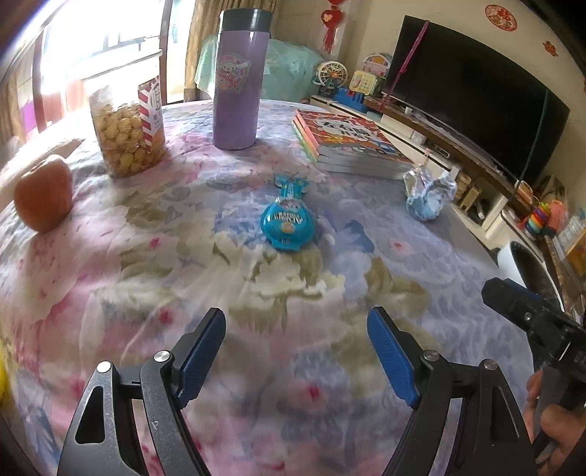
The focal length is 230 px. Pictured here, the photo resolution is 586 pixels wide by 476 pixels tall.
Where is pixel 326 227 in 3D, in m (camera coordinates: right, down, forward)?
(0.030, -0.017, 0.216)

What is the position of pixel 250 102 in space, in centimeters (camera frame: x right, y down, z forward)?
(-5.5, -18.2, 25.1)

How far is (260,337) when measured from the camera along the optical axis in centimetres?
13.6

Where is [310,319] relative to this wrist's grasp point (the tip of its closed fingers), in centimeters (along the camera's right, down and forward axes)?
(1.1, 1.4, 1.9)

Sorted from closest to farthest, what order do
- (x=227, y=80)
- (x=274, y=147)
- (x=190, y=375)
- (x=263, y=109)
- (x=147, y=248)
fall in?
(x=190, y=375)
(x=147, y=248)
(x=227, y=80)
(x=274, y=147)
(x=263, y=109)

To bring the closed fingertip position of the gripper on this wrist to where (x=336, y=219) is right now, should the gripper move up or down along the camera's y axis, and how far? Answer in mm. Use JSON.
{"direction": "up", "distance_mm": 61}

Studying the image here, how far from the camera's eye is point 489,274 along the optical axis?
20.9cm

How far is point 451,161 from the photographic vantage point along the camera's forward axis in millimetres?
1048

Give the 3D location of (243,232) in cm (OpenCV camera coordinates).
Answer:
(-4.3, -1.1, 19.4)

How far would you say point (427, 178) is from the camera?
24.0 cm

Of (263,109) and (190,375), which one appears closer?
(190,375)

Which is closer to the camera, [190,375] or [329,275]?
[190,375]

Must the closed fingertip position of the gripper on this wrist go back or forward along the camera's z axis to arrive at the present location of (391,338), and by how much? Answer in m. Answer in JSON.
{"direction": "back", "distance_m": 0.047}

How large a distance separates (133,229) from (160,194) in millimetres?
55

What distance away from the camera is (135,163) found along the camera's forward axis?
231mm

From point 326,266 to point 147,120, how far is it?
260 mm

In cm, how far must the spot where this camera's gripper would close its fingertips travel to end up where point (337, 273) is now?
6.1

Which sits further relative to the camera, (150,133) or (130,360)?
(150,133)

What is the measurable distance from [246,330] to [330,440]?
8.9 centimetres

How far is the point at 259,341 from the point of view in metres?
0.134

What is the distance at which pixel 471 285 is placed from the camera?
7.57 inches

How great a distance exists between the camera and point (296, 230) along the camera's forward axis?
18.9 cm

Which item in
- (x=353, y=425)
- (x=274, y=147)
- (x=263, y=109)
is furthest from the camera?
(x=263, y=109)

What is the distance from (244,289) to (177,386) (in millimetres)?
100

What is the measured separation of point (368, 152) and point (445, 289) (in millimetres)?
206

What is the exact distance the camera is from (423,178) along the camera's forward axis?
0.244 metres

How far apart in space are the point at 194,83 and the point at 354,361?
2.105 metres
